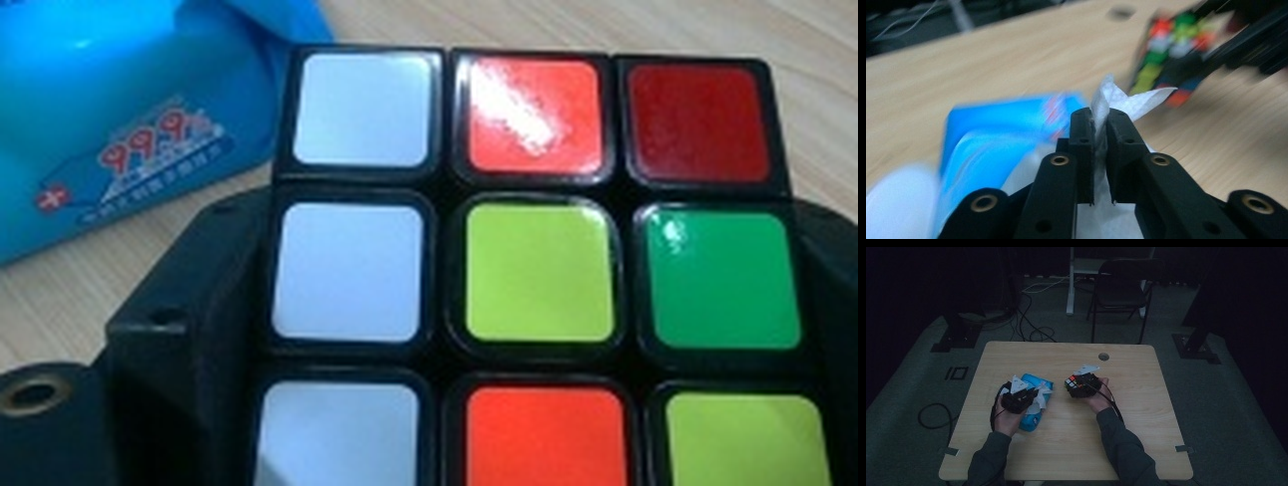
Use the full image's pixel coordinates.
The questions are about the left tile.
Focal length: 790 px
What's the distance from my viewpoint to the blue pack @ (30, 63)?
0.148 m.
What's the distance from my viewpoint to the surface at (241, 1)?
0.163 m.
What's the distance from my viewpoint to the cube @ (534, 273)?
0.070 m.
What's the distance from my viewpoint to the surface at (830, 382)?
0.068 m.
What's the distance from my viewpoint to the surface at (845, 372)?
0.066 m.
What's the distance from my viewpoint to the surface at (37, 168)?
0.160 m.
